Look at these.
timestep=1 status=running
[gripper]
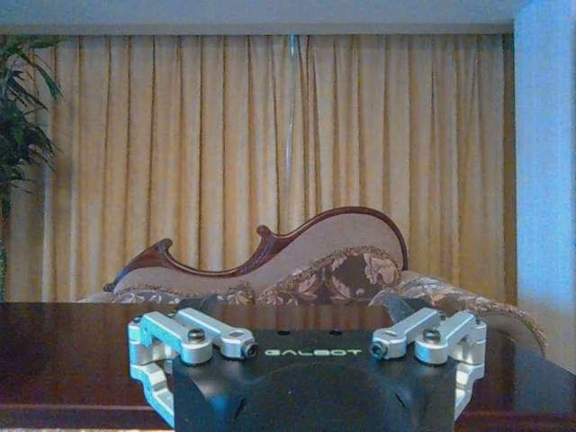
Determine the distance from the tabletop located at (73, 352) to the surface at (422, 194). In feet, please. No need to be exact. Approx. 8 ft
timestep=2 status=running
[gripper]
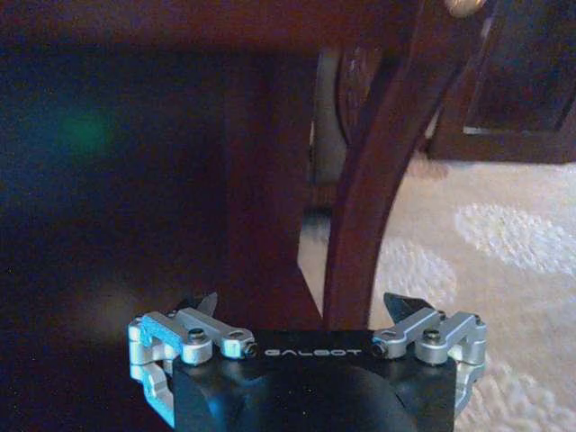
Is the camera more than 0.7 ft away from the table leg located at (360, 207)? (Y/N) Y
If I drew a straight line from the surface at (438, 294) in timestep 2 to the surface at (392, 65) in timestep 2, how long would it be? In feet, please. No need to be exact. Approx. 3 ft
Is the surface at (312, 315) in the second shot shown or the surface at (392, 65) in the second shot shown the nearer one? The surface at (392, 65) in the second shot shown
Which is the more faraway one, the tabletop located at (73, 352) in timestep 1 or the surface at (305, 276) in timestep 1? The surface at (305, 276) in timestep 1
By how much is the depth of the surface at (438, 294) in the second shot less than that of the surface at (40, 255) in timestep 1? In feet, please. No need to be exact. 5 ft
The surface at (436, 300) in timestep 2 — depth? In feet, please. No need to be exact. Approx. 3 ft
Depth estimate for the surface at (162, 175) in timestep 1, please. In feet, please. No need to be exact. Approx. 8 ft
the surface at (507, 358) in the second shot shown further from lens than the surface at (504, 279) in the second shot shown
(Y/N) N
